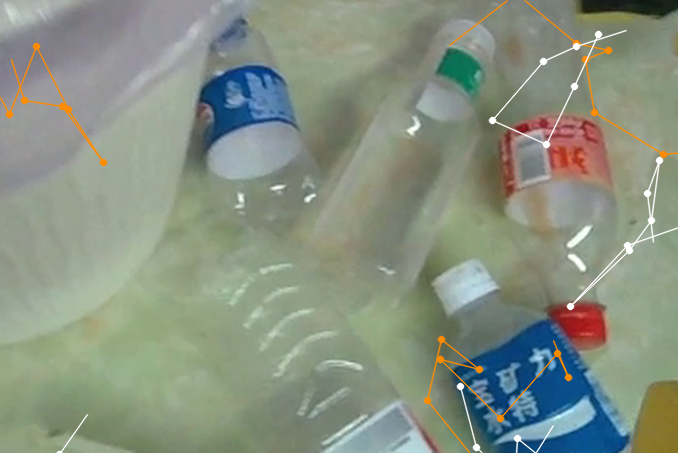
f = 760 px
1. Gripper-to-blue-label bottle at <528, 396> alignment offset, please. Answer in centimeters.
12.9 to the right; 21.2 down
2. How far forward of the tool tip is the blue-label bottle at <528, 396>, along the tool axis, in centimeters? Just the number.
18.7
